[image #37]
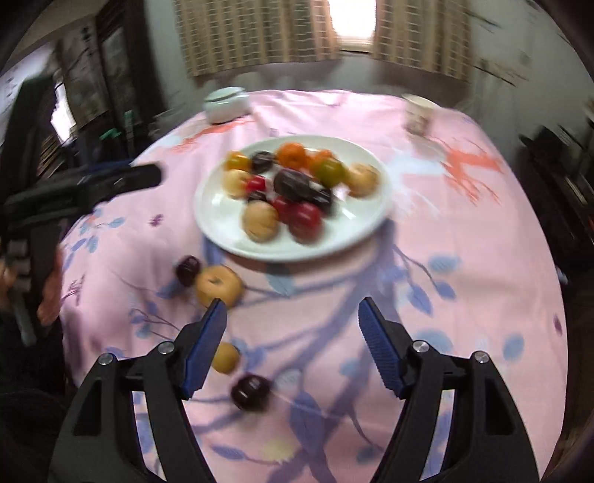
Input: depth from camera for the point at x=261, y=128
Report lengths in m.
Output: 0.477 m
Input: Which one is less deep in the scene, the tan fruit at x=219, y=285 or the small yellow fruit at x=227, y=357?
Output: The small yellow fruit
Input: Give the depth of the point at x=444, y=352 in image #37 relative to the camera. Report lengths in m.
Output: 0.154 m
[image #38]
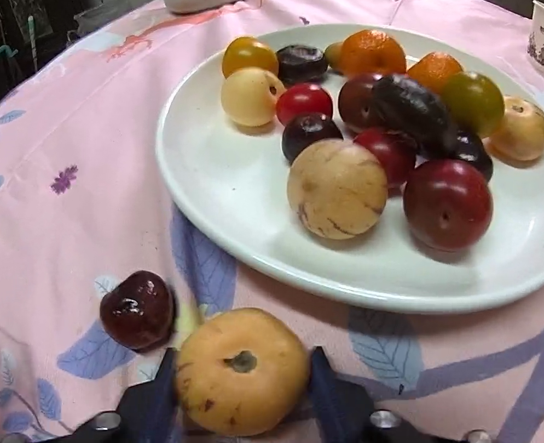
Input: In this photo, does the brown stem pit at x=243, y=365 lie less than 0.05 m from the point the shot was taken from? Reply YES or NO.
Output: NO
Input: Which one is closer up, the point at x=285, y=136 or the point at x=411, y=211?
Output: The point at x=411, y=211
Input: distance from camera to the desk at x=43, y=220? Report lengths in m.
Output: 0.190 m
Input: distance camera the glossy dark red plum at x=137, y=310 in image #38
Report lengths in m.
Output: 0.119 m
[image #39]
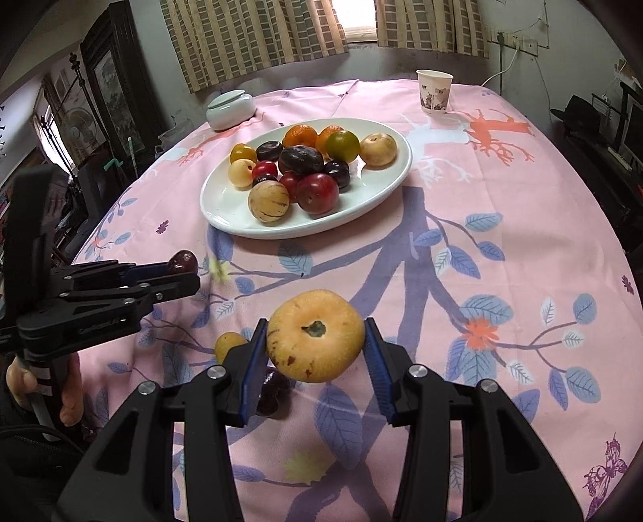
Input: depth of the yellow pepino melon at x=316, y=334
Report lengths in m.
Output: 0.103 m
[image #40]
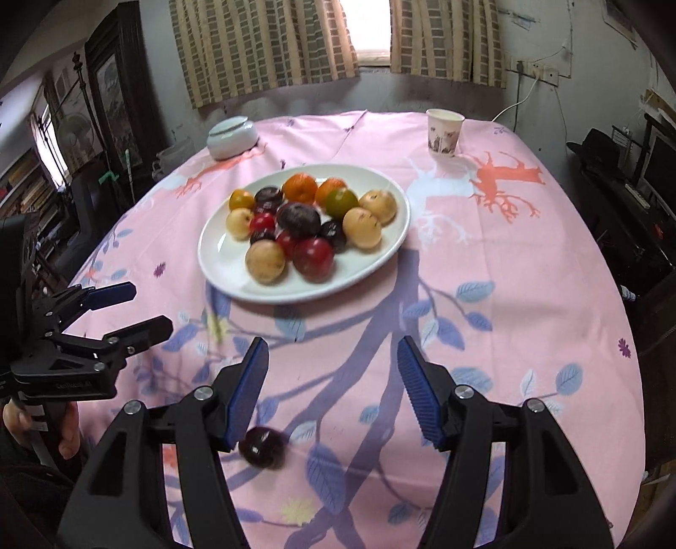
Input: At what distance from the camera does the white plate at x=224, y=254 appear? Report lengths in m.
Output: 0.300 m
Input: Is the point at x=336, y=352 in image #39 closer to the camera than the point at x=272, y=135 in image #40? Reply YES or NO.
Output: YES
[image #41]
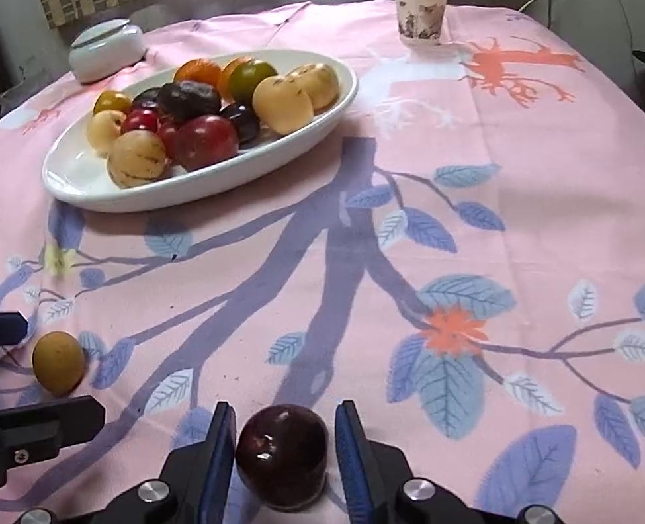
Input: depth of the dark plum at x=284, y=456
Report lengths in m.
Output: 0.106 m
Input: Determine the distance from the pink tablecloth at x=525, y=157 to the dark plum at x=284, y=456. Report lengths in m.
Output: 0.230 m
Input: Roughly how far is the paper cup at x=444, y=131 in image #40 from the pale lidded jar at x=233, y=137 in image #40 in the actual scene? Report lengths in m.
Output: 0.475 m
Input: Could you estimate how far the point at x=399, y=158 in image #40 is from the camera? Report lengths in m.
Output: 0.432 m
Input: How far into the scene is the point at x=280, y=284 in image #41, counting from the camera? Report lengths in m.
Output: 0.187 m
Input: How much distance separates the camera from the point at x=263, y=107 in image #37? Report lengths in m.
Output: 0.581 m
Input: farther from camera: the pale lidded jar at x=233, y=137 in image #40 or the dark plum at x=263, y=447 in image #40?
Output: The pale lidded jar
